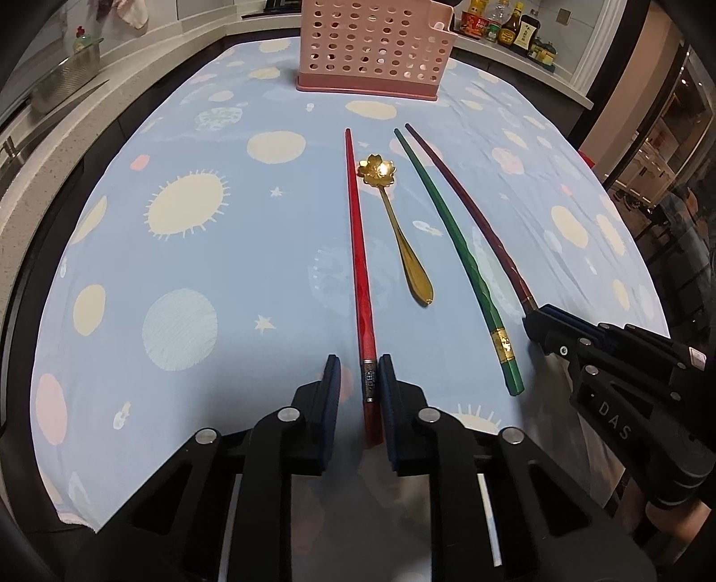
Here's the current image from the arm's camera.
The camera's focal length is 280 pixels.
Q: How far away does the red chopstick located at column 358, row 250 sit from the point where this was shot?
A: 15.7 centimetres
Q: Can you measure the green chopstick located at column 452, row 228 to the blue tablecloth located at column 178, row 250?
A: 17.7 centimetres
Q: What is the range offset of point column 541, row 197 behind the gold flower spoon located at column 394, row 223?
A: 4.9 centimetres
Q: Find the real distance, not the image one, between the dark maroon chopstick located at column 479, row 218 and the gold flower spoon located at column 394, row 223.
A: 6.9 centimetres
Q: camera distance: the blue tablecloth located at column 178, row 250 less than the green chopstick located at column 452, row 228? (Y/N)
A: Y
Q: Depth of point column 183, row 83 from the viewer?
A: 27.2 centimetres
